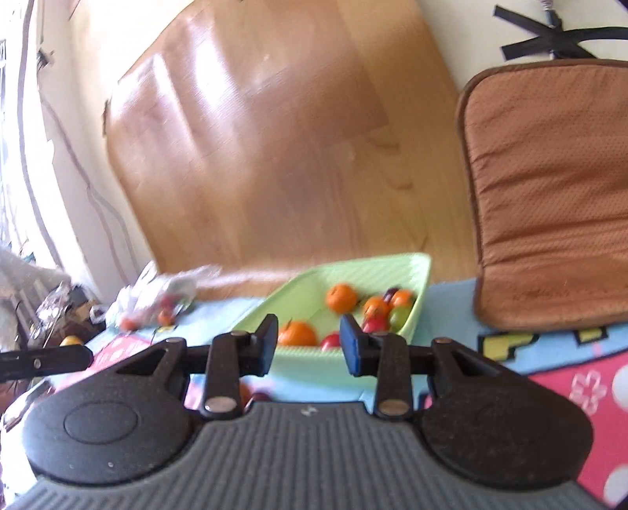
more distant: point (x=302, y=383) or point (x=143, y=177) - Point (x=143, y=177).
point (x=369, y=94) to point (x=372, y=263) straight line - 19.9 cm.
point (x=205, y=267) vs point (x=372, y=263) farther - Point (x=205, y=267).
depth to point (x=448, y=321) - 25.2 cm.
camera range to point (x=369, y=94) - 30.1 cm.
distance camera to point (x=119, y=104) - 52.6 cm.
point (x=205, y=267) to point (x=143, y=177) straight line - 27.8 cm.
